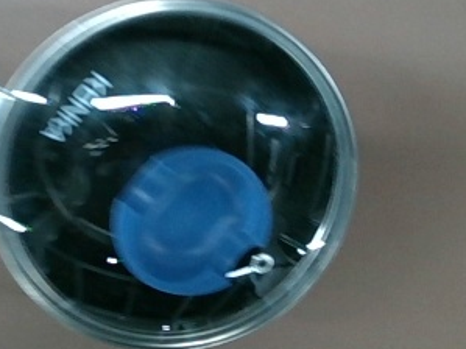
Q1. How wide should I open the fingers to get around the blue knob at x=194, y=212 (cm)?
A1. About 6cm.

